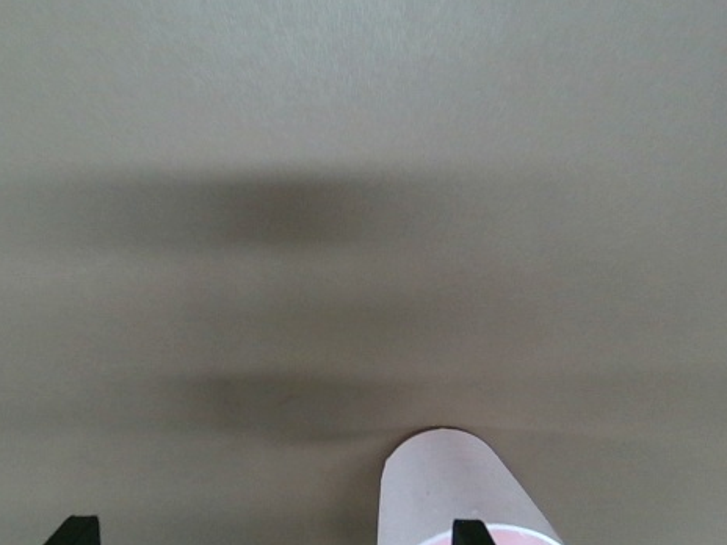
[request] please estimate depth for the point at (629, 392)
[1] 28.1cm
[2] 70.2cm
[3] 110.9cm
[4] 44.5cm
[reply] [1] 28.1cm
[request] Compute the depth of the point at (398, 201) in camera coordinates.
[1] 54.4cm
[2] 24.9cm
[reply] [2] 24.9cm
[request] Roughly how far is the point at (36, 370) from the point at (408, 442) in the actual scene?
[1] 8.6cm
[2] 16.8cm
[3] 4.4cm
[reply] [2] 16.8cm
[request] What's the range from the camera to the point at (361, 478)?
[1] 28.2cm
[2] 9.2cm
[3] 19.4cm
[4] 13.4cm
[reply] [1] 28.2cm
